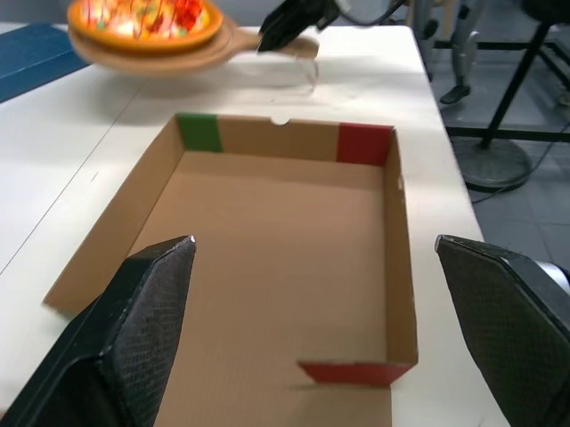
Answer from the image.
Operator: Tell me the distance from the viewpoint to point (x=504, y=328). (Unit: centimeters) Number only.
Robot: 7.1
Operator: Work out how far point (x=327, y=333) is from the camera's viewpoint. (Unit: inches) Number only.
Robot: 9.6
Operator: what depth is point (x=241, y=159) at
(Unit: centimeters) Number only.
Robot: 37.4
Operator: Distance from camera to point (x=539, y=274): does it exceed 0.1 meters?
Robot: No
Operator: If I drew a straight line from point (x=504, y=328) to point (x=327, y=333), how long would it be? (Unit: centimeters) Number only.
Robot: 18.3
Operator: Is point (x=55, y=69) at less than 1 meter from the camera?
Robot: Yes
